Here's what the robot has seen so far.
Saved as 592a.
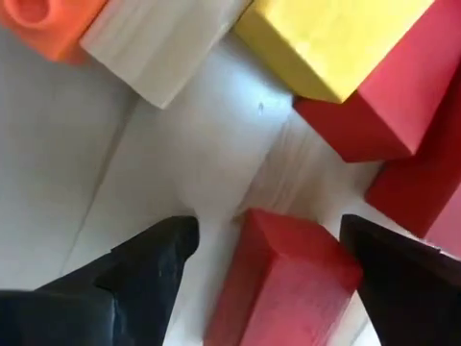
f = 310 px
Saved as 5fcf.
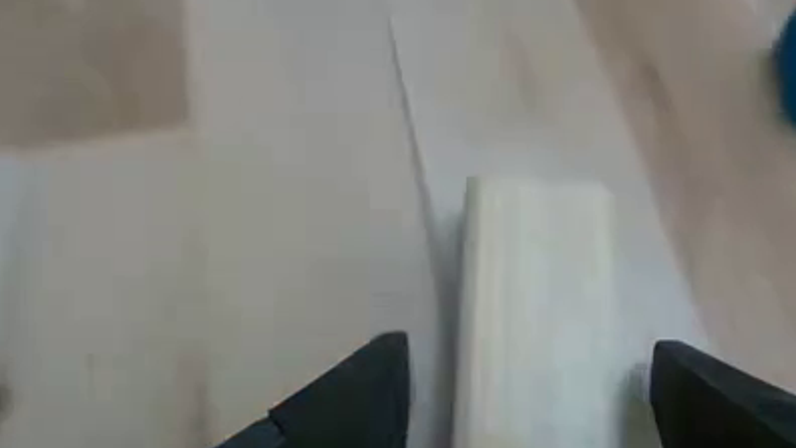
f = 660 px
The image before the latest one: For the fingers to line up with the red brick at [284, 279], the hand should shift 0.2 cm to the right.
